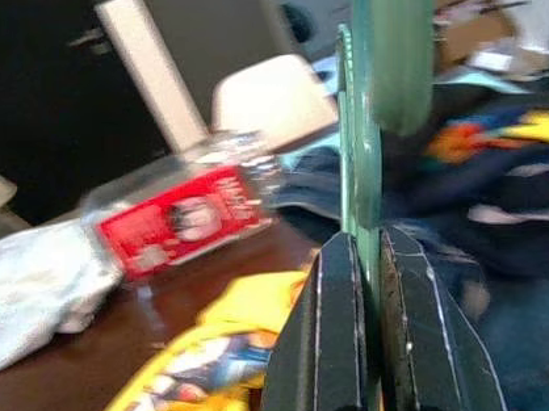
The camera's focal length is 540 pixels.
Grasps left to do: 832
Prompt: Which of these is closer to the viewer: the spot at (374, 172) or the spot at pixel (175, 219)? Answer in a sentence.
Response: The closer one is the spot at (374, 172).

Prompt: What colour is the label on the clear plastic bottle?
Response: The label is red.

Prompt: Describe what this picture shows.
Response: A dark gripper holds a slim plastic item in front of a blurry, cluttered scene with a bottle, a bright packet and a heap of fabric.

Prompt: Could you check which is nearer to the camera, the spot at (491, 210) or the spot at (411, 108)? Tell me briefly.
Response: the spot at (411, 108)

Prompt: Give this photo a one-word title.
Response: Clutter

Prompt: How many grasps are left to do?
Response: There are 832 grasps left to do.

